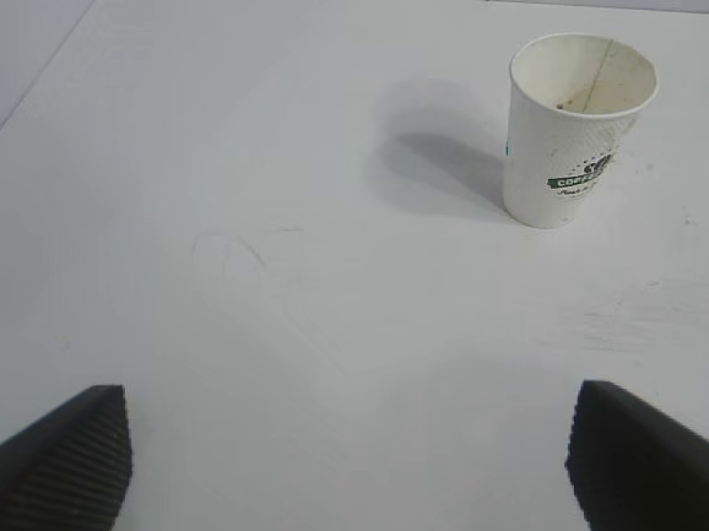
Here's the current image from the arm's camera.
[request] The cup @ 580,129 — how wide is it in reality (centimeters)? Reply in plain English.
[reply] The cup @ 580,129 has a width of 8 centimeters.
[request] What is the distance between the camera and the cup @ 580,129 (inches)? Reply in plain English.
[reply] Relative to the camera, the cup @ 580,129 sits at a depth of 14 inches.
